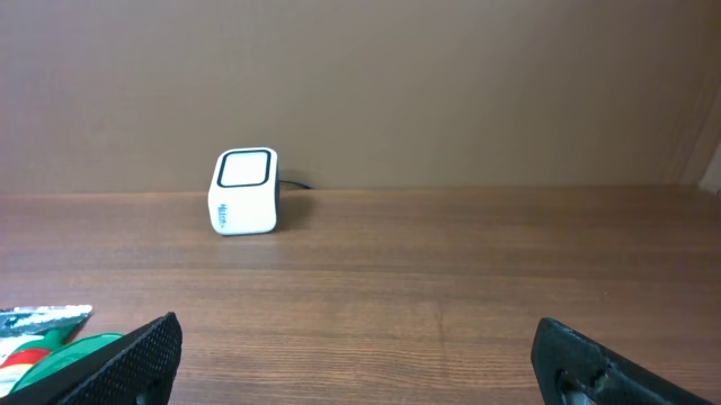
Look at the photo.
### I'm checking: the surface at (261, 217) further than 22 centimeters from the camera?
yes

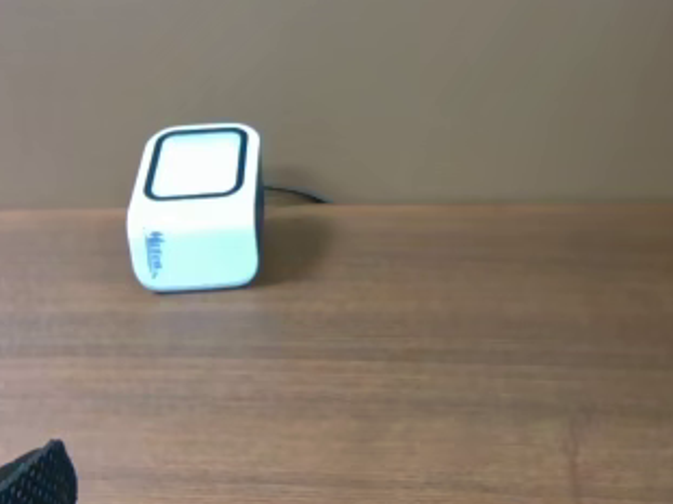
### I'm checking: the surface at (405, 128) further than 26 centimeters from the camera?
yes

